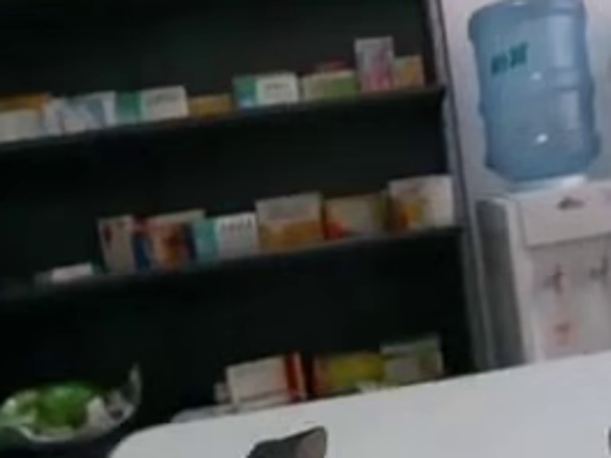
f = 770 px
Q1. Estimate the distance between the camera and the spot at pixel (299, 278).
A1. 6.2 ft or so.

Q2. Where along the depth axis is the spot at pixel (163, 158), counting from the camera?
A2. It's roughly 6.3 ft from the lens.

Q3. Camera-to-spot at pixel (188, 181) range?
A3. About 6.3 ft from the camera.

Q4. Let me check the distance from the spot at pixel (392, 232) to the spot at pixel (387, 167).
A4. About 0.9 ft.

Q5. Estimate the distance between the camera and the spot at pixel (387, 167).
A5. That's 6.2 ft.

Q6. Let me check the distance from the spot at pixel (299, 278) to the spot at pixel (163, 158).
A6. approx 1.4 ft

